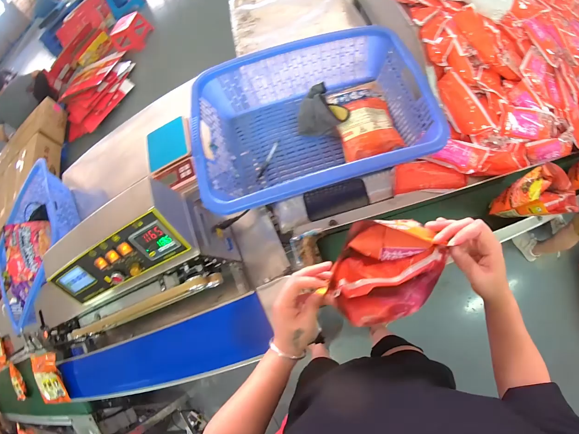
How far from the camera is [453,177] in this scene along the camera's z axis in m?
0.662

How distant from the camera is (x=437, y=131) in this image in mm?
543

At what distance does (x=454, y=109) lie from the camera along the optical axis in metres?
0.637

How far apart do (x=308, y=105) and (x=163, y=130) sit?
0.455 m

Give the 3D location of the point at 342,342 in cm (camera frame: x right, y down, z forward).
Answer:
(26.0, 67.4, 139.5)

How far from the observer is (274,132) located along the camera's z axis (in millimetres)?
833

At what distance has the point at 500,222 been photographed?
1.940ft

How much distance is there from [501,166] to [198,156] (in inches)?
30.34

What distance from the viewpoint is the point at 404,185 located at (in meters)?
0.703

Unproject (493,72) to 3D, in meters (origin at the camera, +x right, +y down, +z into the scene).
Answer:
(0.576, -0.434, 0.593)

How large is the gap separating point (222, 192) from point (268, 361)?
1.330 feet

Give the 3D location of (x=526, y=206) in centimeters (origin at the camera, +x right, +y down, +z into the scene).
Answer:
(53.3, -2.4, 48.3)

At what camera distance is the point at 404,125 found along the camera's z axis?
73.1cm

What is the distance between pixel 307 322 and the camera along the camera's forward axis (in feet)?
1.202

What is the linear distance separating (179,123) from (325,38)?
49.6cm

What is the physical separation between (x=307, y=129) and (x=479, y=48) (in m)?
0.542

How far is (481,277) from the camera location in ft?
0.938

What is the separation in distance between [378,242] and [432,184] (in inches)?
15.44
